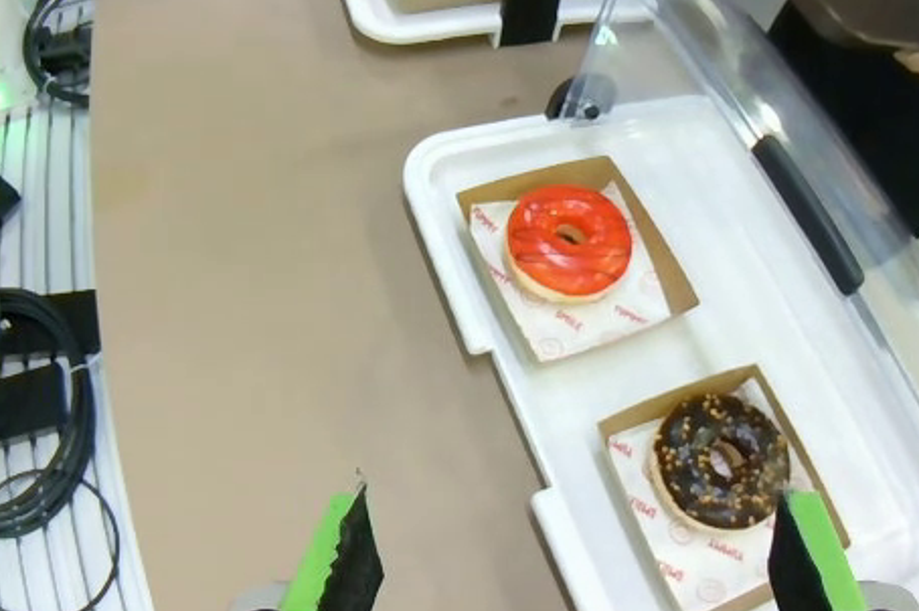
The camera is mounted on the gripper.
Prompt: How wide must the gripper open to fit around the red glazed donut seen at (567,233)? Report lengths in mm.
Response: roughly 87 millimeters

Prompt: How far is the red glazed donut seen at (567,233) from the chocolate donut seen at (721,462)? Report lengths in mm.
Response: ~188 millimeters

